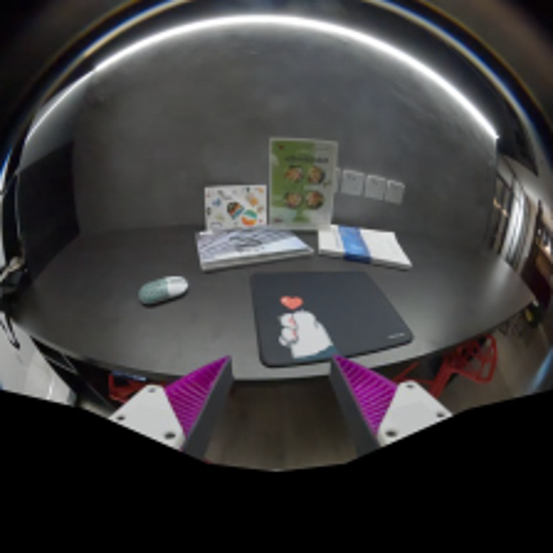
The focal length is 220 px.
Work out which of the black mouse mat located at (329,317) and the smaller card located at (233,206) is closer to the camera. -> black mouse mat
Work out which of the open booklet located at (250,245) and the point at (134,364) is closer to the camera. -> point at (134,364)
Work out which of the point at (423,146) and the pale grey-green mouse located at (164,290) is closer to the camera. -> pale grey-green mouse located at (164,290)
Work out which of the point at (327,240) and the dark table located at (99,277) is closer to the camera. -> dark table located at (99,277)
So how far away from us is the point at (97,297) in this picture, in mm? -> 364
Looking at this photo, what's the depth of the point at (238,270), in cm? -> 51.2
